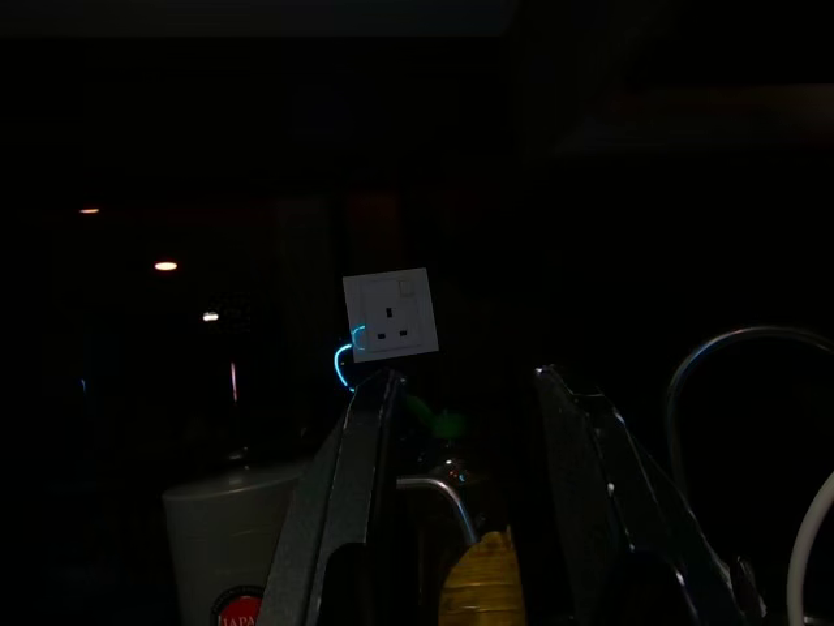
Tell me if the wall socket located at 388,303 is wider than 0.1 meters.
nope

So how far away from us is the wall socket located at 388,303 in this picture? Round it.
~0.52 meters

